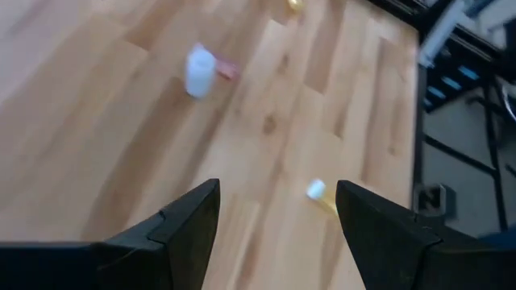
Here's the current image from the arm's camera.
Q1. Picture this frame reflected across its vertical center line. On which side of the white bottle at (201,60), right or left, does the white cap at (316,189) land?
A1. left

Q2. In standard image pixel coordinates, would the check x(the white bottle at (201,60)) > x(the white cap at (316,189)) pass?
A2. no

